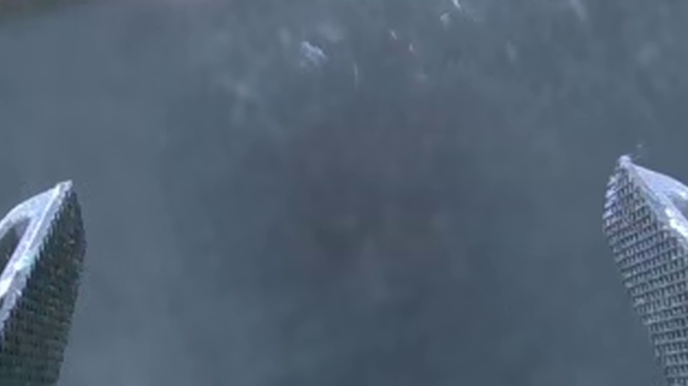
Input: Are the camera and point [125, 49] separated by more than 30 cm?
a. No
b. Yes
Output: b. Yes
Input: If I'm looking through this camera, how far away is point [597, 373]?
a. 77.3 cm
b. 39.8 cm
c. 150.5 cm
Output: b. 39.8 cm
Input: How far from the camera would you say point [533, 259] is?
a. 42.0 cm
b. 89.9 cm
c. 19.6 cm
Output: a. 42.0 cm
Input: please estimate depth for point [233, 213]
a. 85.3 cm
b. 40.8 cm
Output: b. 40.8 cm
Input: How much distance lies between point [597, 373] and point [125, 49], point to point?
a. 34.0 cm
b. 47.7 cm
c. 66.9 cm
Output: a. 34.0 cm
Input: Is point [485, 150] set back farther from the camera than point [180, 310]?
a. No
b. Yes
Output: b. Yes
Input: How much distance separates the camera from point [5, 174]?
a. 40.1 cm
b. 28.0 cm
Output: a. 40.1 cm
